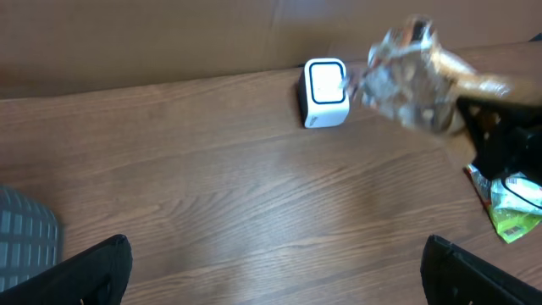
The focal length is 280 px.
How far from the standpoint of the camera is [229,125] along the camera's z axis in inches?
22.60

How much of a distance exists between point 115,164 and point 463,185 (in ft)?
2.39

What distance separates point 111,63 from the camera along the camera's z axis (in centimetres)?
51.6

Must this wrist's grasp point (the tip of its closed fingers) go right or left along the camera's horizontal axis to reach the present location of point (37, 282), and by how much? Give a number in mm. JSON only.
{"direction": "left", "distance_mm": 54}

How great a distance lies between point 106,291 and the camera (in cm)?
8.4

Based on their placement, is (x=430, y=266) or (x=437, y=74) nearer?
(x=430, y=266)

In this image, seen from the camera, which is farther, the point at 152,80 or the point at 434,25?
the point at 434,25

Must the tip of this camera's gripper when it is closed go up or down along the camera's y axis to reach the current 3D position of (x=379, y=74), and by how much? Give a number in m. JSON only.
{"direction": "up", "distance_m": 0.139}

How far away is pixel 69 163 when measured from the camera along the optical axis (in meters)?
0.50

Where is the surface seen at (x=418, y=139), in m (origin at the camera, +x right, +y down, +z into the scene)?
(0.337, -0.032, 0.635)

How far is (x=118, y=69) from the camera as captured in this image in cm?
53.5

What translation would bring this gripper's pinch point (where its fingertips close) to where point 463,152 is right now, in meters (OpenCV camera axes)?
(0.240, -0.034, 0.248)

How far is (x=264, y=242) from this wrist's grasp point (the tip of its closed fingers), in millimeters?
428

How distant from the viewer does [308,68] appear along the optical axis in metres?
0.55

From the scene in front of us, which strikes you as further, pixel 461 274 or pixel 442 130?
pixel 442 130

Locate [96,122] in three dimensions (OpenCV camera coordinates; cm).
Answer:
(-34.7, -6.0, 53.4)

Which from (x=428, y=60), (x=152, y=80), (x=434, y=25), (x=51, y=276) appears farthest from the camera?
(x=434, y=25)

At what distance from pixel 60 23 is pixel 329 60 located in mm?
462

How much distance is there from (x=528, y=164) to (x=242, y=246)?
1.354 ft

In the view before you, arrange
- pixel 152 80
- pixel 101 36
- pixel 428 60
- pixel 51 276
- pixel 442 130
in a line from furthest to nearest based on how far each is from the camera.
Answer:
pixel 152 80
pixel 101 36
pixel 442 130
pixel 428 60
pixel 51 276

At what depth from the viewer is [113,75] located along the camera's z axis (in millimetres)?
546

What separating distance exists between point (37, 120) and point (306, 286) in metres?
0.59

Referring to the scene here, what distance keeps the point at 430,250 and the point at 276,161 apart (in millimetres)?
482

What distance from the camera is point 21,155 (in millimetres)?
492

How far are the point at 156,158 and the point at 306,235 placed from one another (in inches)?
12.73

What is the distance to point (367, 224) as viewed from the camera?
1.787 ft

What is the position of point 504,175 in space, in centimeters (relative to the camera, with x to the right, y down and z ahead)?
(24.0, 2.4, 28.3)
